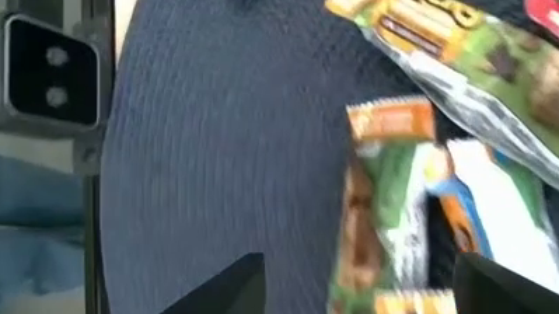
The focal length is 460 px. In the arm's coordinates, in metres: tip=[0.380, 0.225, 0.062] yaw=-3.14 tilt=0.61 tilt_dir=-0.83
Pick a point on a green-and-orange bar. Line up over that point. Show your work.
Green-and-orange bar: at (387, 231)
Going straight down, the gripper lands at: (398, 260)
Error right in the picture ≈ -0.004 m
Error up in the picture ≈ 0.009 m
Picture right, in the arm's axes = (cos(yaw), sin(yaw)) = (cos(-3.14), sin(-3.14)) = (-1.000, -0.002)
Picture up, in the arm's axes = (-sin(yaw), cos(yaw)) = (0.002, -1.000)
Move = error right × picture right + error up × picture up = -0.004 × (-1.000, -0.002) + 0.009 × (0.002, -1.000) = (0.004, -0.009) m
Target = tip + move = (0.380, 0.225) + (0.004, -0.009) = (0.384, 0.216) m
Length of the move = √(0.004² + (-0.009)²) = 0.010 m
Lined up to begin with (within 0.02 m)? 0.010 < 0.02, so yes
